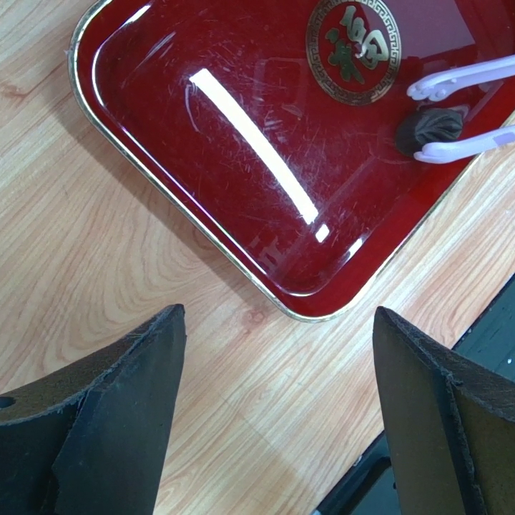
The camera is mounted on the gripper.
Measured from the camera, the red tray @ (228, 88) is 208 mm away.
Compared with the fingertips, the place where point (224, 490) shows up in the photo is lower.
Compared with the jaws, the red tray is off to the left.
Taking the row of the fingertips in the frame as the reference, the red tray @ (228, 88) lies above it.
